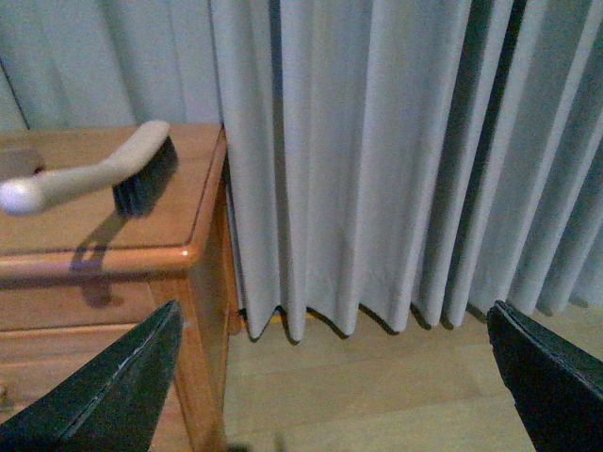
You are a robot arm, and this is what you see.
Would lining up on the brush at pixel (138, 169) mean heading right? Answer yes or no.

No

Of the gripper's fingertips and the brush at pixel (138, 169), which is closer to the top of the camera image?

The brush at pixel (138, 169)

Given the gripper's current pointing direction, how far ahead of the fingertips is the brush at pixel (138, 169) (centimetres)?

31.7cm

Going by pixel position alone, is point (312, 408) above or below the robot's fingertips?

Below

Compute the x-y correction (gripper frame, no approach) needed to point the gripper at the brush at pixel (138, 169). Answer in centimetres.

Left by 19.0cm, down by 8.0cm

